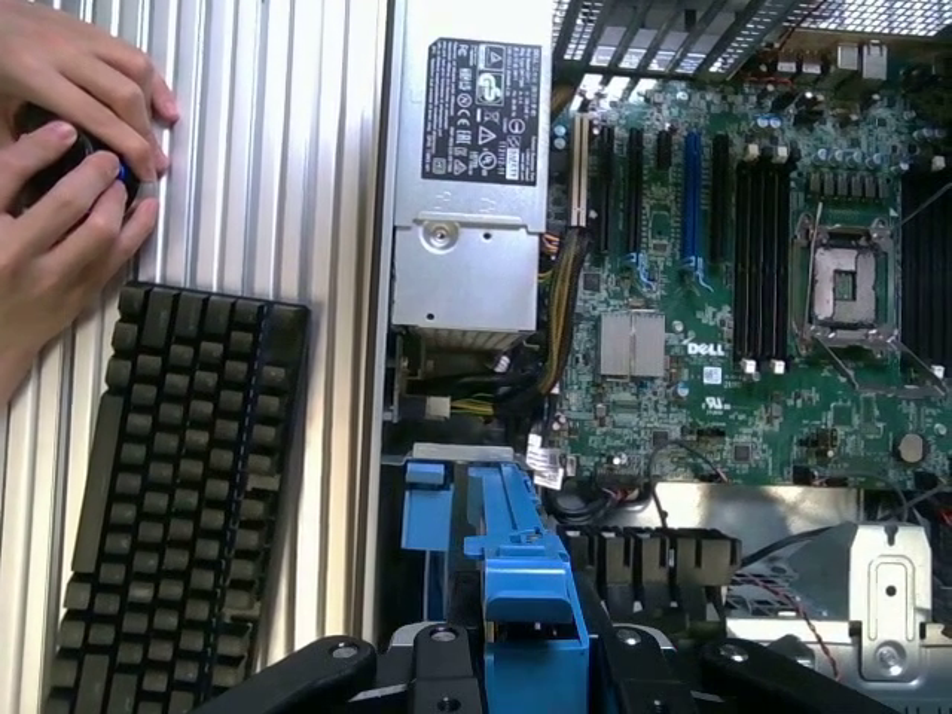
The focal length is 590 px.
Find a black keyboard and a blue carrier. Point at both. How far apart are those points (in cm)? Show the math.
Black keyboard: pixel (173, 491), depth ≈ 38.0 cm
Blue carrier: pixel (522, 580), depth ≈ 10.8 cm
Gap in the image plane ≈ 21.1 cm
Depth gap = 38.0 - 10.8 = 27.2 cm
Distance = sqrt(gap in the image plane^2 + depth gap^2) = sqrt(21.1^2 + 27.2^2) = 34.4 cm
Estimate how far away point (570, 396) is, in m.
0.41
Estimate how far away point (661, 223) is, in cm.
41.5
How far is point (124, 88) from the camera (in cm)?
37.4
